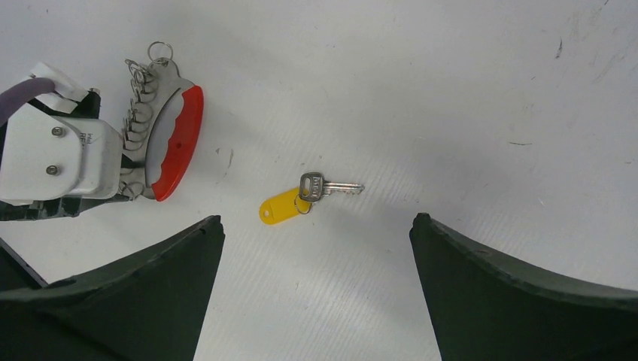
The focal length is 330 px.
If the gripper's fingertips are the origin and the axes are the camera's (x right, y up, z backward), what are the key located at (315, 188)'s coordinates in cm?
(-0.2, 1.4, -11.8)

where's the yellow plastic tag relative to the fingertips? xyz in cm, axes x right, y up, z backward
(-2.8, -0.2, -12.7)

